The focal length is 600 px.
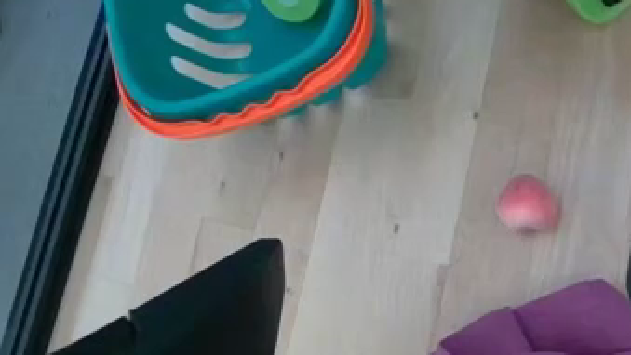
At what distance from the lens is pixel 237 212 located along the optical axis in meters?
0.43

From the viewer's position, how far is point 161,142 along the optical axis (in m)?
0.48

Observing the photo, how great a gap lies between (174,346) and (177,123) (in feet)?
0.98

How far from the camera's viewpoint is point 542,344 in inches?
11.66

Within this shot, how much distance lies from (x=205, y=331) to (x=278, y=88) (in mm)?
265

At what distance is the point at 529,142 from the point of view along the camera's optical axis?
0.34 meters

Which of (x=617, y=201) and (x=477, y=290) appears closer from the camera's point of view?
(x=617, y=201)

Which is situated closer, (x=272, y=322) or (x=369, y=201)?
(x=272, y=322)

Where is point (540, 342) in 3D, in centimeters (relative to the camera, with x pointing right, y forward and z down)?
(11.6, 29.7, 8.5)

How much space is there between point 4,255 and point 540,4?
1.91m

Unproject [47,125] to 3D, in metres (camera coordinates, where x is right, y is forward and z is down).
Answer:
(-0.791, 1.938, -0.158)

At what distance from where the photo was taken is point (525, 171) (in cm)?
33.5

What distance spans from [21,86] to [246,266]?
2161 mm

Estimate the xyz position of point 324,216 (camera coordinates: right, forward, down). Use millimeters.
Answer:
(8, 396, 25)

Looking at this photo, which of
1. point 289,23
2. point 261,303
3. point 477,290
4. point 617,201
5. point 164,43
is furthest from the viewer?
point 289,23

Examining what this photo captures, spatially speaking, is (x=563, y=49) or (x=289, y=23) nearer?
(x=563, y=49)

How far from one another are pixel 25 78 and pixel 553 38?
2.00m

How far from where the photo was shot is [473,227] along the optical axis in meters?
0.34

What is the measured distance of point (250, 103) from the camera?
0.34 metres

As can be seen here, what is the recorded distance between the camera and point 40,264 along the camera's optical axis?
0.49 m

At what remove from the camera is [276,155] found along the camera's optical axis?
426 mm

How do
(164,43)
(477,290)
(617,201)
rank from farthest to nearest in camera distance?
1. (164,43)
2. (477,290)
3. (617,201)

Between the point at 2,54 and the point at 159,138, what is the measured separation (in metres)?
1.90
